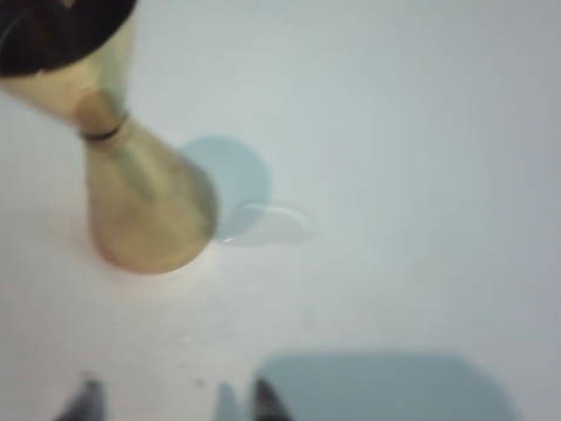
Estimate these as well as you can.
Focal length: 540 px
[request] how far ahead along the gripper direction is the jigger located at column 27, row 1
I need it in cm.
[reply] The approach-axis offset between the TCP and the jigger located at column 27, row 1 is 5.8 cm.
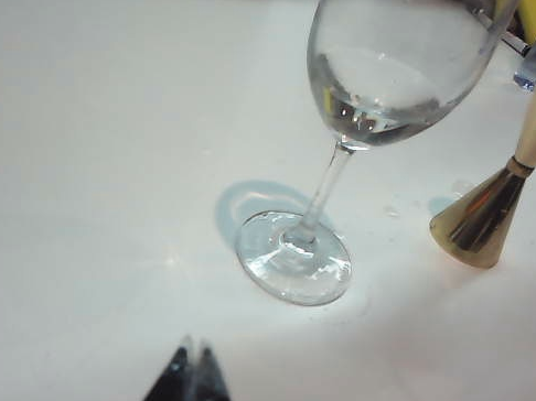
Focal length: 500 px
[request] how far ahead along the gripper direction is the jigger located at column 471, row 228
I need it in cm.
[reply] The approach-axis offset between the TCP and the jigger located at column 471, row 228 is 21.8 cm.
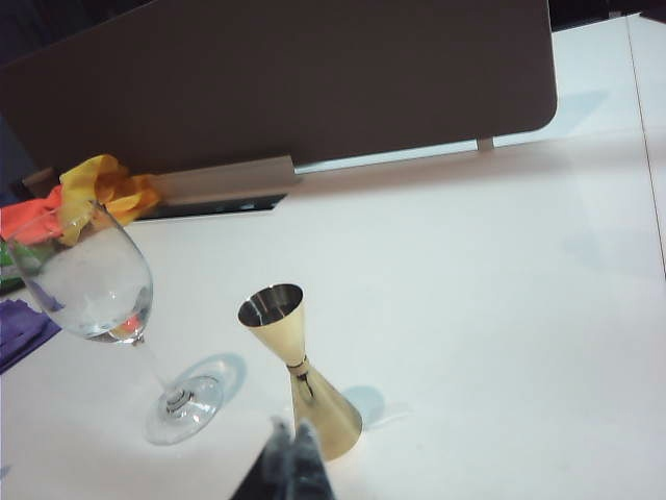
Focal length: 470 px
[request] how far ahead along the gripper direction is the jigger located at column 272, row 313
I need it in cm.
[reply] The approach-axis offset between the TCP and the jigger located at column 272, row 313 is 18.1 cm.
